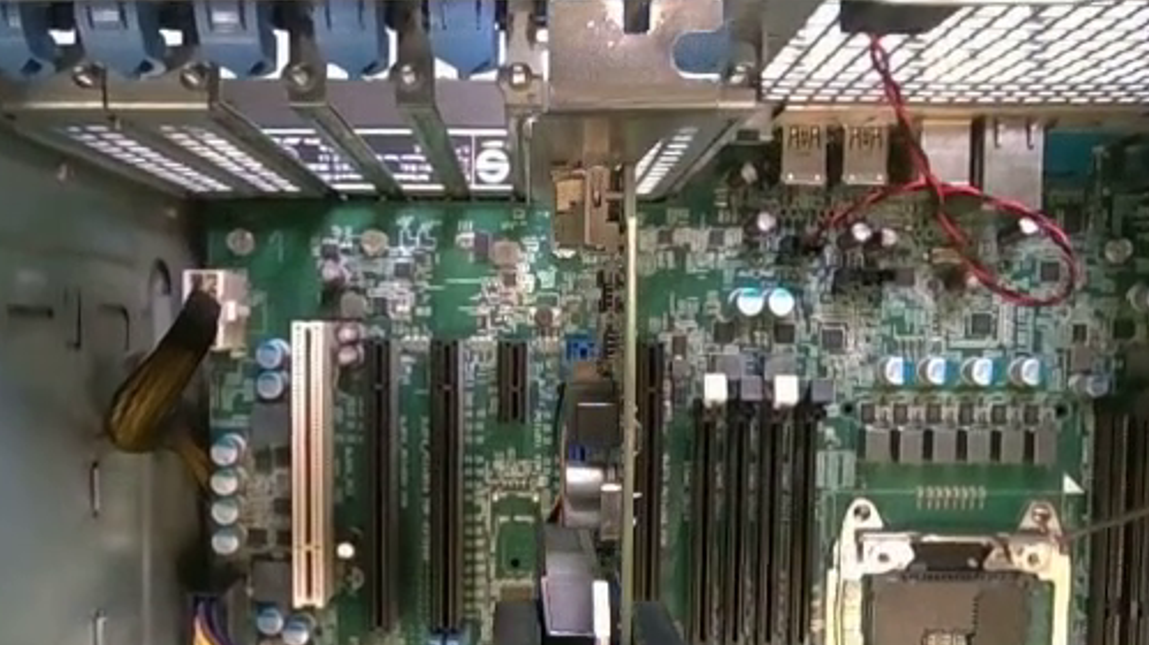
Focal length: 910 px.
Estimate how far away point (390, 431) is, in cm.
27.8
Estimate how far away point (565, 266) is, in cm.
28.0
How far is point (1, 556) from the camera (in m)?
0.187
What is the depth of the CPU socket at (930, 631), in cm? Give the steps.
Real size ≈ 7.7 cm
Edge pixels: (825, 630), (1069, 633)
Size in the image = √((1069 − 825)² + (633 − 630)²) = 244 px
Depth = focal length × real size / size in the image = 910 × 7.7 / 244 = 28.7 cm
